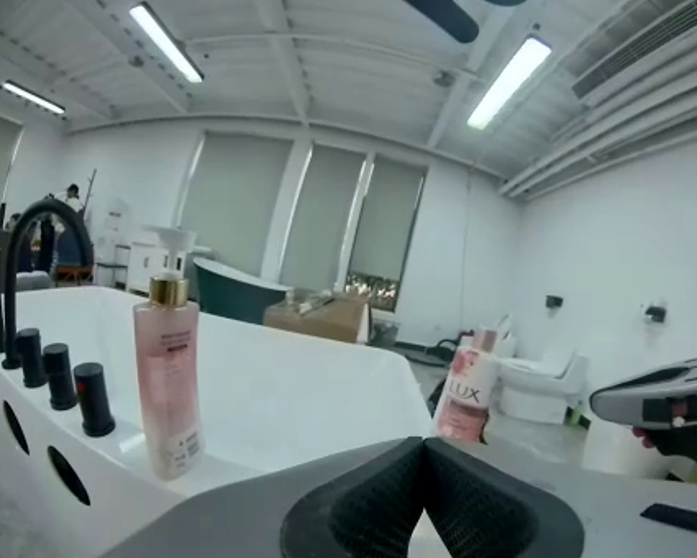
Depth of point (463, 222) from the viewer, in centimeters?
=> 327.1 cm
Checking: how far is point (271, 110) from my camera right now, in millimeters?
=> 3385 mm
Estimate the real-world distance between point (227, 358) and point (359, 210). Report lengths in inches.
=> 119.0 in
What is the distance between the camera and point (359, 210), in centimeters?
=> 353.5 cm
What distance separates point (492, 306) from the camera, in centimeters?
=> 312.9 cm
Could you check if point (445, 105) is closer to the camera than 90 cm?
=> No
